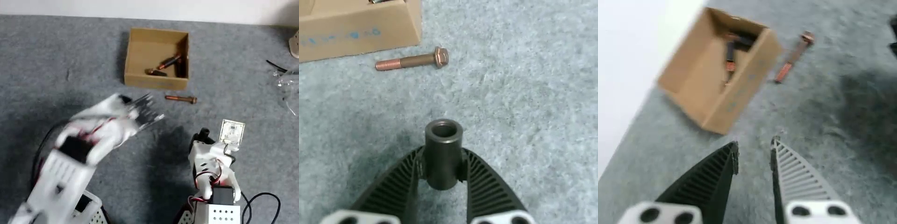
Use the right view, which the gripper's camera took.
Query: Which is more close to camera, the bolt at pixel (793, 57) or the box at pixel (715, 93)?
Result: The bolt.
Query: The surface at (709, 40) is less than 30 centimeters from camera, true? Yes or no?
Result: no
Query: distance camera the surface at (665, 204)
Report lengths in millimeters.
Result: Somewhere near 79 millimeters.
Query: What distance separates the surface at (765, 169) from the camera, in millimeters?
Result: Estimated at 268 millimeters.
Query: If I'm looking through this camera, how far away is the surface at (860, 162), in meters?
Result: About 0.217 meters.
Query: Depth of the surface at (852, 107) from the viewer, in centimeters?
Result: Depth: 23.6 centimeters.
